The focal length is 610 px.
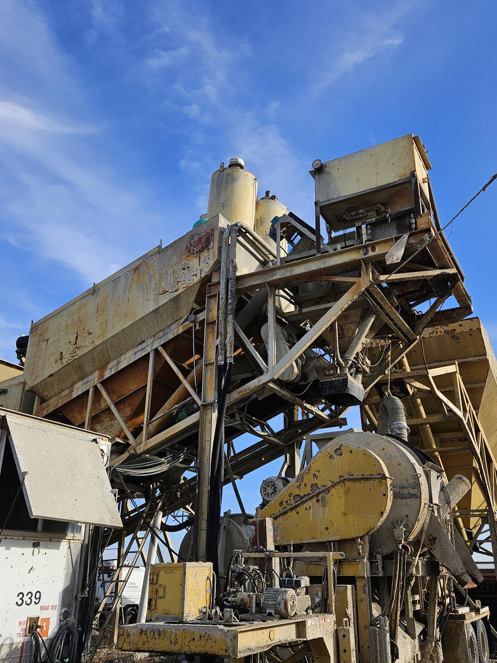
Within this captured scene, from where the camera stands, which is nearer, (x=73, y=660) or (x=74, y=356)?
(x=73, y=660)

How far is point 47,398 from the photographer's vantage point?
12101 millimetres

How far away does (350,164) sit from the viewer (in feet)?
33.1

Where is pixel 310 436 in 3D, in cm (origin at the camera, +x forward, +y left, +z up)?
(980, -101, -171)

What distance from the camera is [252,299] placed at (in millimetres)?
10777

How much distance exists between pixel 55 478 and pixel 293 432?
285 inches

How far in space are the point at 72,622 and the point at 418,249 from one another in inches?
265

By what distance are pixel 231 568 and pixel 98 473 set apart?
2.44 m

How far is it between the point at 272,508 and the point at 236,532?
120 inches

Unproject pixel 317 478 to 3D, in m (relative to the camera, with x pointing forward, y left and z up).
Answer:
(6.99, -0.80, -1.69)

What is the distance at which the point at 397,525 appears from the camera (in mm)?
7069

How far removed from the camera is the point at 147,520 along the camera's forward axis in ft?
41.4

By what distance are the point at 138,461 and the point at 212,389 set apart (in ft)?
7.53

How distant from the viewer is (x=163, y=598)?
195 inches

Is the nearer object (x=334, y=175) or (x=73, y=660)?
(x=73, y=660)

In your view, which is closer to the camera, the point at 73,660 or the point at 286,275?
the point at 73,660

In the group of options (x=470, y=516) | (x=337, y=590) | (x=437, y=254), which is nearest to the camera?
(x=337, y=590)

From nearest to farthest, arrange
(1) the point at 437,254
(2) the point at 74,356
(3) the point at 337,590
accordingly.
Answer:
(3) the point at 337,590 → (1) the point at 437,254 → (2) the point at 74,356

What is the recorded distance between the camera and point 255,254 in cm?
1102

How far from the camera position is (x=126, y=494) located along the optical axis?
1224 cm

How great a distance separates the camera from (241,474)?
46.1 ft

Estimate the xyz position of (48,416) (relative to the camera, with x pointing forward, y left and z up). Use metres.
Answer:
(12.09, 3.92, -1.67)

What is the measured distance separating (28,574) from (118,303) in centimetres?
584
